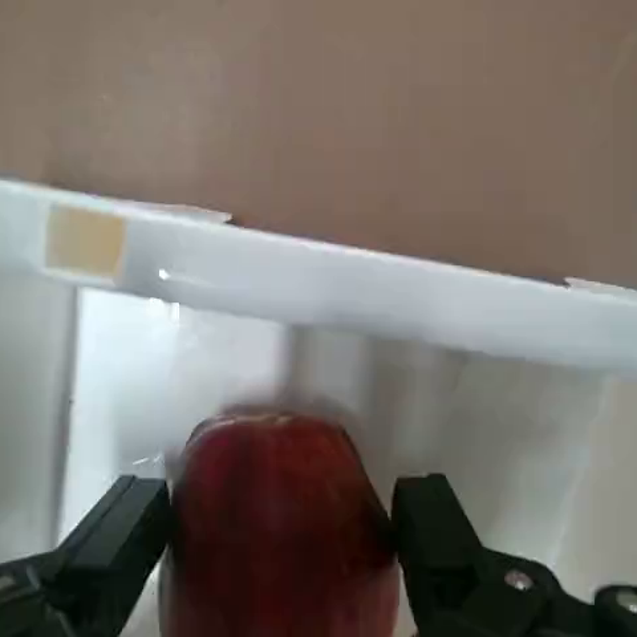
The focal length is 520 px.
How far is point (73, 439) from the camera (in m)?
0.185
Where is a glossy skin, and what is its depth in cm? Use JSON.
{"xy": [282, 554], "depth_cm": 11.6}
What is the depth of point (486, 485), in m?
0.199
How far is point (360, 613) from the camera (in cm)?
12.1
